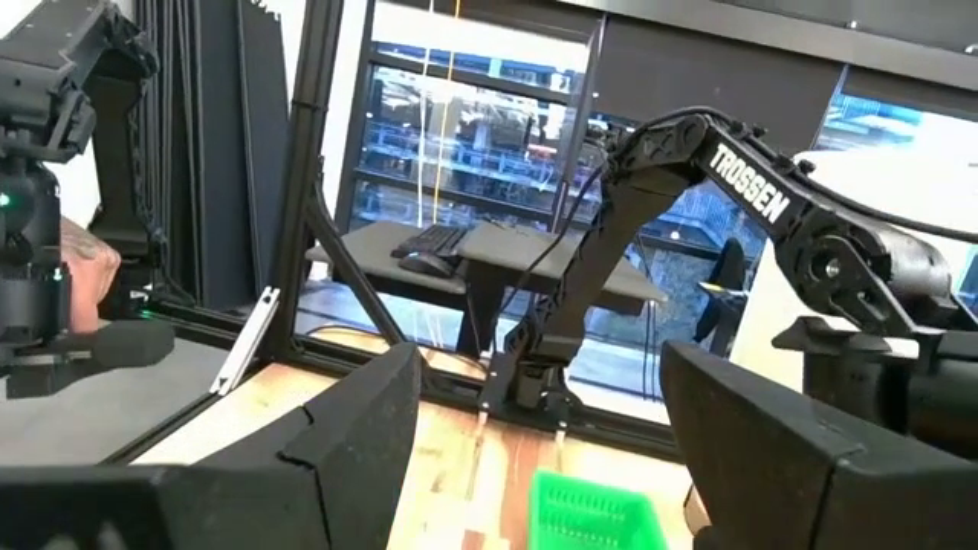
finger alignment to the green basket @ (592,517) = right by 7.4 centimetres / down by 31.4 centimetres
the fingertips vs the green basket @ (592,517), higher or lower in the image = higher
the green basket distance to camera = 45.7 centimetres
